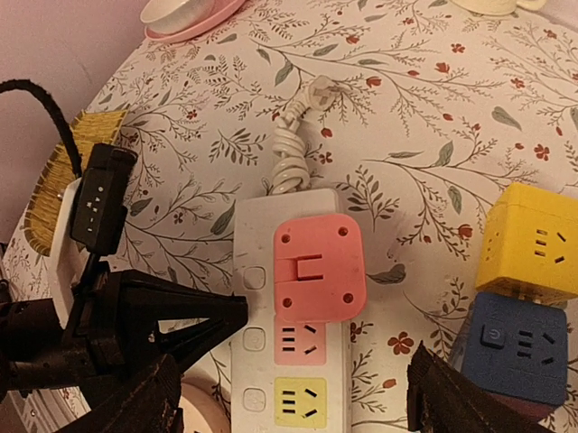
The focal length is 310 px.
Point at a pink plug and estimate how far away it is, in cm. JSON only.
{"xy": [320, 263], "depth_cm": 17.9}
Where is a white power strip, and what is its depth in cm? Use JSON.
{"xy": [295, 397], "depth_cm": 16.9}
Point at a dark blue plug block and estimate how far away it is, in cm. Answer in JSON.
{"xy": [510, 347], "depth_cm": 11.3}
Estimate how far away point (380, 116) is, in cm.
25.7
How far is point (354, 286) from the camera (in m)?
0.168
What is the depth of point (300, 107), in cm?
26.8
